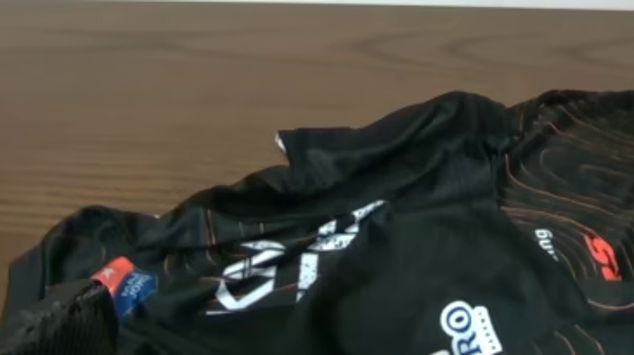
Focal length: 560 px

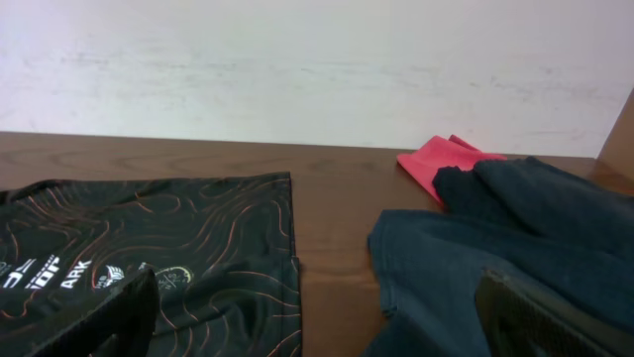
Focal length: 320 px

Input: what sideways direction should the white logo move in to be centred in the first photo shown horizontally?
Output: Left
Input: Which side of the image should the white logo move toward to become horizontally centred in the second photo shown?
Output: Right
